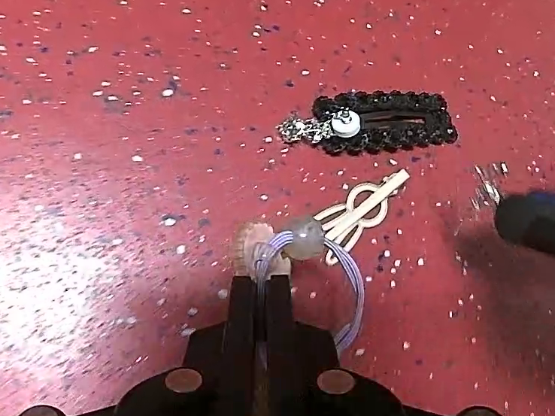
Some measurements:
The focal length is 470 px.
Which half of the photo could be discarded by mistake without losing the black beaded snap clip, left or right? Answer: left
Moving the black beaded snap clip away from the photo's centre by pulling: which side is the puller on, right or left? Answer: right
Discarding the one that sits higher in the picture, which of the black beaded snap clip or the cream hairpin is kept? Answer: the cream hairpin
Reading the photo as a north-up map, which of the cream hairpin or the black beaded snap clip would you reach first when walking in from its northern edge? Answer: the black beaded snap clip
